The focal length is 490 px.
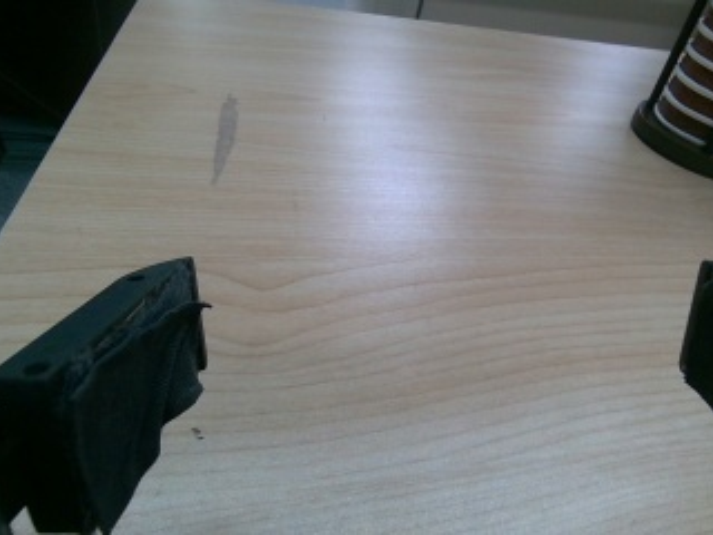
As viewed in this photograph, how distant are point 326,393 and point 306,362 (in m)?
0.013

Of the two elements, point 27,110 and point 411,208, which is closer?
point 411,208

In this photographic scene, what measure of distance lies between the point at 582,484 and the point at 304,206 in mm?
152

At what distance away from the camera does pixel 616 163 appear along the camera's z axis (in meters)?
0.289

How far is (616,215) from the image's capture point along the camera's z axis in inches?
9.67

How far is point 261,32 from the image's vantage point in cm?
37.3

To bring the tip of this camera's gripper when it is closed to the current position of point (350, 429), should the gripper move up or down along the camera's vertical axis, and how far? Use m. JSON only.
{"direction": "down", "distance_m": 0.046}

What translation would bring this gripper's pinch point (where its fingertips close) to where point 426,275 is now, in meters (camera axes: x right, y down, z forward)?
(0.010, 0.001, 0.084)

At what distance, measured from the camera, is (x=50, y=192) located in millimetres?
206

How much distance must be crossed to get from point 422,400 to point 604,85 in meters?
0.362

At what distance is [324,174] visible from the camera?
0.785 feet

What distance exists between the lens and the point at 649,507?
13.3 cm

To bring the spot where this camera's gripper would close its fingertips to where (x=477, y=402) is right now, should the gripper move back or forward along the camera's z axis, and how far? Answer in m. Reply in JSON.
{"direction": "forward", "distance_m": 0.043}

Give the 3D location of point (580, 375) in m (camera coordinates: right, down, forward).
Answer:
(0.079, 0.038, 0.165)

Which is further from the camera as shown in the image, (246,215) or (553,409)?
(246,215)

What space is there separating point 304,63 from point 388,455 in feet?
0.931

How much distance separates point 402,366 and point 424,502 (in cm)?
4.4

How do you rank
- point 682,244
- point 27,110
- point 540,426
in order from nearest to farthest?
point 540,426, point 682,244, point 27,110

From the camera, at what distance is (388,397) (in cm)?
15.2

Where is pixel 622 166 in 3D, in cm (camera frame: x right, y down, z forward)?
(16.6, -6.3, 28.8)

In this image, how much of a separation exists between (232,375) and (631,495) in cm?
12.4

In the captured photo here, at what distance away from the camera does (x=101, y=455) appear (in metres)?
0.064

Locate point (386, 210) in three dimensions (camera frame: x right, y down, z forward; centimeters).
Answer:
(1.4, -2.6, 22.4)

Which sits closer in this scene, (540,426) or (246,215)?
(540,426)

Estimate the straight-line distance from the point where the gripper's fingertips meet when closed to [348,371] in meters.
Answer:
0.060

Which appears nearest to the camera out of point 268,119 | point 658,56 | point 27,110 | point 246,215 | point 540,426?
point 540,426

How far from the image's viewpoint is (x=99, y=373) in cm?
6.3
